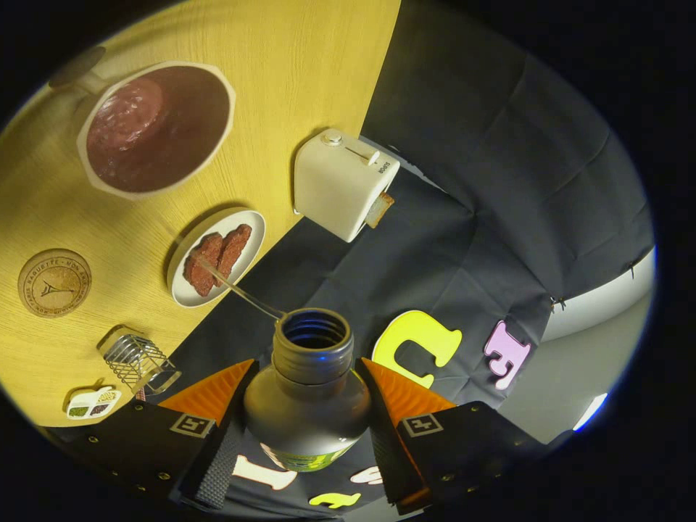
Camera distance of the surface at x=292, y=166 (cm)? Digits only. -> 43.3
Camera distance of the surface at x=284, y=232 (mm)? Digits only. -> 615
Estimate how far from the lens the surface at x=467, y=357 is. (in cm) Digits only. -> 77.1
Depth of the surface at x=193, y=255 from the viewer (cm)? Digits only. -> 28.2
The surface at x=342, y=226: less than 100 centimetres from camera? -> Yes.
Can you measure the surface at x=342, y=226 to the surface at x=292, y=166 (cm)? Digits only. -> 17.6
